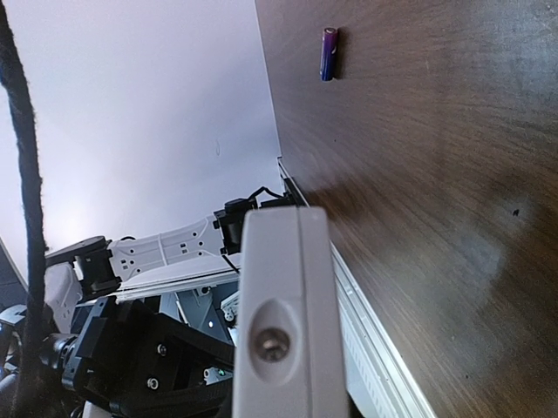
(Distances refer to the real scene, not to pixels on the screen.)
the spot at (234, 130) to the spot at (120, 107) straight line: 27.8 cm.
Euclidean distance the spot at (388, 82) to the spot at (296, 193): 39.3 cm.
camera range to the spot at (234, 130): 64.8 cm.
depth to the spot at (120, 107): 58.9 cm.
the spot at (296, 193) or the spot at (503, 77) nearer camera: The spot at (503, 77).
